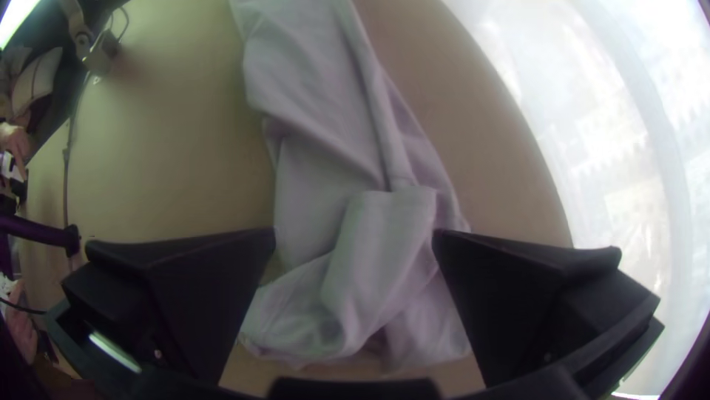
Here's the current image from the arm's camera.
I need to know if the spot at <420, 144> is closer than 20 centimetres to the camera. Yes or no?
Answer: no
Is the spot at <447, 95> or is the spot at <302, 68> the farther one from the camera?
Answer: the spot at <447, 95>
Compute the depth of the spot at <406, 75> in camera coordinates. Measure in centimeters. Round it. Say it as you would aloud.
Answer: thirty-two centimetres
